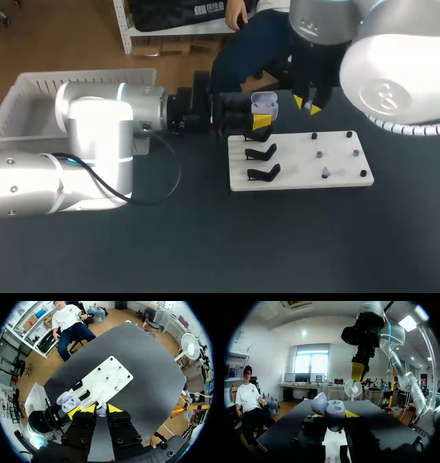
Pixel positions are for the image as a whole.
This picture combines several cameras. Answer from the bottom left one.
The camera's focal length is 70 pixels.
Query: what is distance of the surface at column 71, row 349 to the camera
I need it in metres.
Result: 1.247 m
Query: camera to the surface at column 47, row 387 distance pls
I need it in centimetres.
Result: 37.8 cm
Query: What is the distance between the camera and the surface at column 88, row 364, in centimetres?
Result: 36.9 cm
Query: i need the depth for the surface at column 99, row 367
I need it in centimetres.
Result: 35.2 cm
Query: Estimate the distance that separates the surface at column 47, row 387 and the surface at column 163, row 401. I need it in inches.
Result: 28.7 in
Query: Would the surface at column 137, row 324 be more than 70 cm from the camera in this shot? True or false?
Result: True
